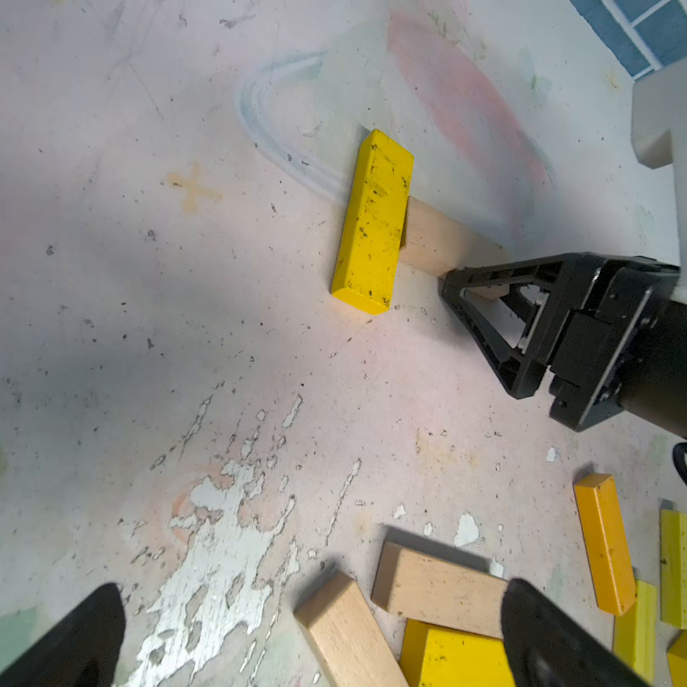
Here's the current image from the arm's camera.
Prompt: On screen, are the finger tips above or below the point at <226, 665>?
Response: above

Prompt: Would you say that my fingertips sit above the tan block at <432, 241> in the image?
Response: no

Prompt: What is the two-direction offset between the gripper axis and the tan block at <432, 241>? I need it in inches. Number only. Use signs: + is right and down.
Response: 2.7, -1.9

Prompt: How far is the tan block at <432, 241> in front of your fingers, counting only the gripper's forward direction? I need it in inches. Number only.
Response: 6.5

